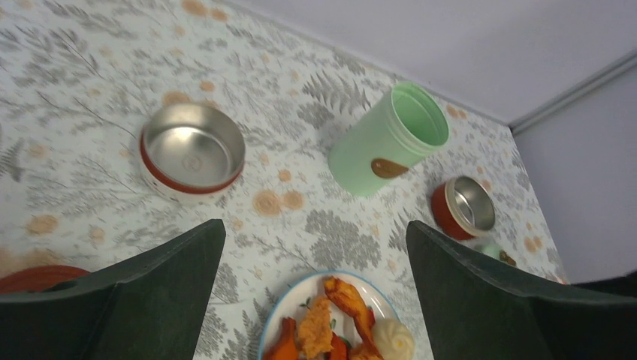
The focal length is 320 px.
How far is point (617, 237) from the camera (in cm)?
70.9
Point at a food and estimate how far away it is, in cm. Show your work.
Pixel: (392, 335)
Edge pixels: (373, 339), (413, 339)
Size in pixels = 413 - 373 = 40 px
Actual size ≈ 5.0 cm
Depth = focal length × actual size / size in pixels = 320 × 5.0 / 40 = 40.0 cm
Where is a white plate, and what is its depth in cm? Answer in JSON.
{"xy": [291, 307], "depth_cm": 37.5}
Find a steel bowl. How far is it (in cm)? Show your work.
Pixel: (476, 219)
Edge pixels: (448, 180), (476, 236)
Size in pixels = √((476 - 448)² + (236 - 180)²) = 63 px
Actual size ≈ 10.6 cm
Depth = focal length × actual size / size in pixels = 320 × 10.6 / 63 = 53.8 cm
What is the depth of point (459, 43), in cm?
69.7
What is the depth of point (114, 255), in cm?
32.3
